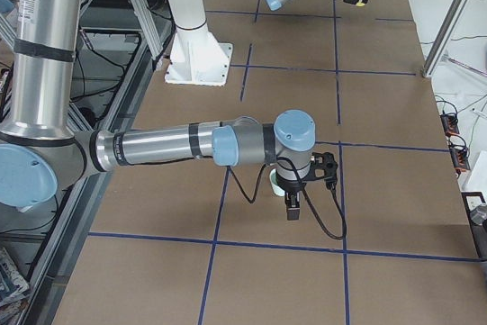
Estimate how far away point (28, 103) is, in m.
0.561
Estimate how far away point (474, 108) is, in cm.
147.2
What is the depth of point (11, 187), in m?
0.562
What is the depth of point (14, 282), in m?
1.552
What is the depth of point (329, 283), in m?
0.956
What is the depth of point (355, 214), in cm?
107.8
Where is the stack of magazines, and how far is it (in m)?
(9, 285), 1.529 m
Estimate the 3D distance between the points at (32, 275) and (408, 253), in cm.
176.9
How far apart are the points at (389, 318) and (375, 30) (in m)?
1.293
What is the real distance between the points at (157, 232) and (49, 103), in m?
0.577
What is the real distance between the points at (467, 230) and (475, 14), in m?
1.430
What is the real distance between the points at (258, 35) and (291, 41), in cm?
16.4
